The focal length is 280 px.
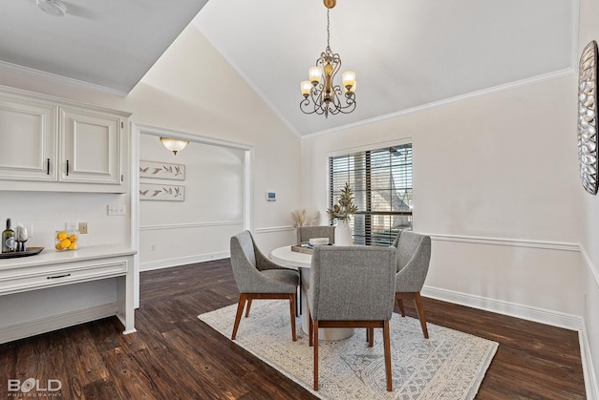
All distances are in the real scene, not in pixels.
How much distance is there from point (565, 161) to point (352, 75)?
2202 mm

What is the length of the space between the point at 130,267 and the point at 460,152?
3767 millimetres

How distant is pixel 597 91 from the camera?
52.4 inches

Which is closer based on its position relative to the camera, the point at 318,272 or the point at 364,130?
the point at 318,272

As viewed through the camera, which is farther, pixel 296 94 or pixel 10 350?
pixel 296 94

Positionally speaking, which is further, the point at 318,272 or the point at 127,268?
the point at 127,268

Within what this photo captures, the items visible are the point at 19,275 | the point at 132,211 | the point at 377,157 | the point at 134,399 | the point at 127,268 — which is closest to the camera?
the point at 134,399

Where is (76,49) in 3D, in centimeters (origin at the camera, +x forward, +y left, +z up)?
(230, 183, 124)

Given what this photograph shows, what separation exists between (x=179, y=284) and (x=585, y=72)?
4.65 meters

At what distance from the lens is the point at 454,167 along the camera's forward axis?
3361mm

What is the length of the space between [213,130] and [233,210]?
109 inches

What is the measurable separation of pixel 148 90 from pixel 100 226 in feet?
5.59

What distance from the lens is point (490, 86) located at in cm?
306

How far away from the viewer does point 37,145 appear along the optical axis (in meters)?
2.40

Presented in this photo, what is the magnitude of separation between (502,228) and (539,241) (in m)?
0.33

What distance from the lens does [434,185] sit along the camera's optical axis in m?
3.54

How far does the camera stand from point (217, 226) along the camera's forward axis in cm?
613

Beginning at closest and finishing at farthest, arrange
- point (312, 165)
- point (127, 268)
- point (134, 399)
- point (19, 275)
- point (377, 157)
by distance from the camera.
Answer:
point (134, 399), point (19, 275), point (127, 268), point (377, 157), point (312, 165)

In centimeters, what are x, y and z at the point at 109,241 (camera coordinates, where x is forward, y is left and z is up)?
(304, 206, -44)

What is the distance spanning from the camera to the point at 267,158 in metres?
4.74

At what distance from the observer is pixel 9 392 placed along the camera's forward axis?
70.0 inches

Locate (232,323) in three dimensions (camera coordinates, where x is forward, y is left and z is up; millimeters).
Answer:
(2756, 658, -1213)

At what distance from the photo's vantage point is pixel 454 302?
3.34 m
